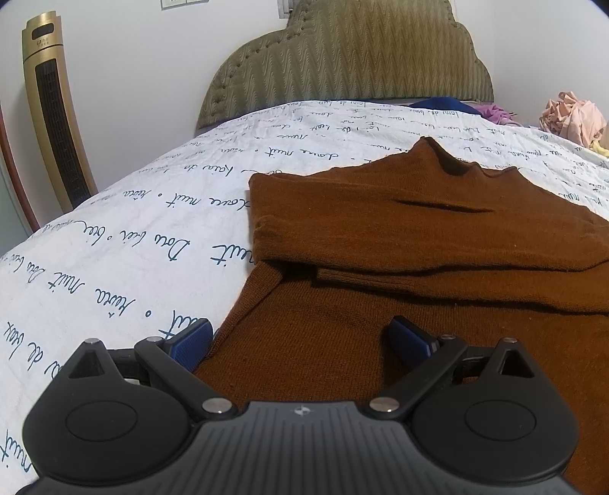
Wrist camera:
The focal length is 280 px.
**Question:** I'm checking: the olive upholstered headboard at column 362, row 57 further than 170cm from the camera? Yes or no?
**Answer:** no

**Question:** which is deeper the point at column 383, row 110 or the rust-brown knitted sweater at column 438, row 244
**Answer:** the point at column 383, row 110

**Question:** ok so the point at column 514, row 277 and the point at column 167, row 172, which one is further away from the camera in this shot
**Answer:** the point at column 167, row 172

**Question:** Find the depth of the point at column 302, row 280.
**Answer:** 17.0cm

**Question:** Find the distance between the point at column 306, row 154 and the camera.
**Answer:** 34.9cm

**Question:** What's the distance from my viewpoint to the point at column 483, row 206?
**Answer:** 22.3cm

